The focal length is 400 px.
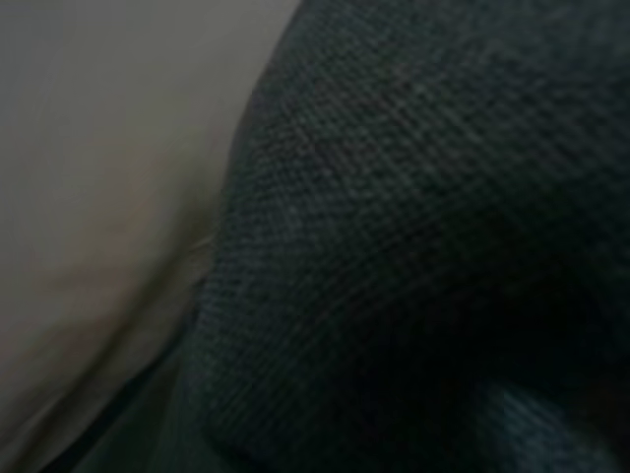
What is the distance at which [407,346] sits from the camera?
2.58 inches

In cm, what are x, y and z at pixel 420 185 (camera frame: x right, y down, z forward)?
(1.7, -0.8, 6.7)

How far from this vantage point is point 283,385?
7.2 cm

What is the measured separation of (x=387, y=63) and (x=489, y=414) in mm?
63

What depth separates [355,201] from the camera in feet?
0.23

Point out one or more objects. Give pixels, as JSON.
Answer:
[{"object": "cream sheet", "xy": [89, 176]}]

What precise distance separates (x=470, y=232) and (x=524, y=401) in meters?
0.03

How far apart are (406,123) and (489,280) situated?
30 millimetres

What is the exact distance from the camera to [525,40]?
0.06 meters

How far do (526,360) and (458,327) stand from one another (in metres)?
0.01

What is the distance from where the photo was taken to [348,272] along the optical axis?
70 millimetres

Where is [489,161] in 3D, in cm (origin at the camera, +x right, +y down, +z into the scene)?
(2.7, -1.1, 6.3)

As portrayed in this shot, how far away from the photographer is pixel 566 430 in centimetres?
6.2

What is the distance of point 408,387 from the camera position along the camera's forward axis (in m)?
0.07

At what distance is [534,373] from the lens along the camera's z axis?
0.06m
